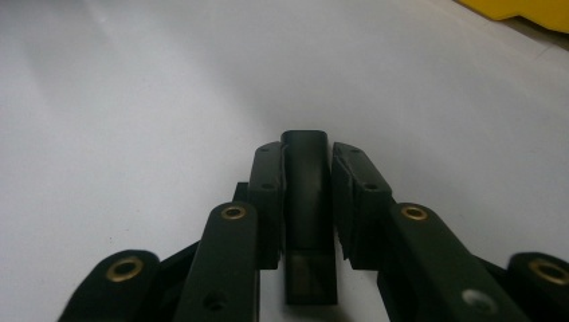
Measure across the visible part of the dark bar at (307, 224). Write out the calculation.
Real span ≈ 5.3 cm
Edges: (304, 130), (311, 303)
Span in pixels = √((311 - 304)² + (303 - 130)²) = 173 px
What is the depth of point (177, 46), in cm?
15.1
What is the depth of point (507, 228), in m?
0.102
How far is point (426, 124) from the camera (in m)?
0.125
